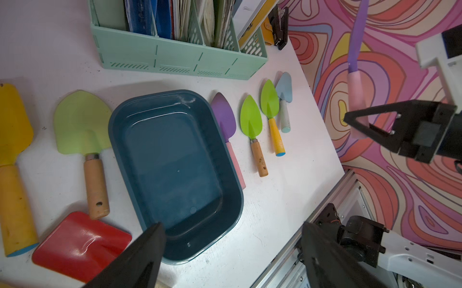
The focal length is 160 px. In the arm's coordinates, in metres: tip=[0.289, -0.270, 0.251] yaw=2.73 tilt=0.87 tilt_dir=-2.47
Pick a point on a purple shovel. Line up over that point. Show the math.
Purple shovel: at (222, 109)
Where the gripper would land: (168, 204)
Error right in the image ~ 0.099 m
Error up in the image ~ 0.196 m
Image right, in the arm's axes = (cos(yaw), sin(yaw)) = (cos(2.73), sin(2.73)) = (-0.916, 0.400)
Image up, in the arm's axes = (-sin(yaw), cos(yaw)) = (-0.400, -0.916)
Move = error right * image right + error up * image up = 0.099 * (-0.916, 0.400) + 0.196 * (-0.400, -0.916) = (-0.169, -0.140) m
New position = tip + move = (0.289, -0.270) + (-0.169, -0.140) = (0.120, -0.410) m
Length of the move = sqrt((-0.169)**2 + (-0.140)**2) = 0.219 m
Lined up before the move (within 0.02 m)? 0.219 >= 0.02, so no
